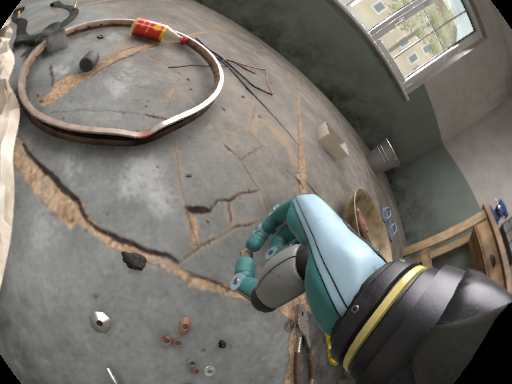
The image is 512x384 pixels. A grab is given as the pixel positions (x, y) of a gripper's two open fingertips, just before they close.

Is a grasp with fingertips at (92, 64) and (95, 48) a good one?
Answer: No

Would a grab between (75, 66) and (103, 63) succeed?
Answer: Yes

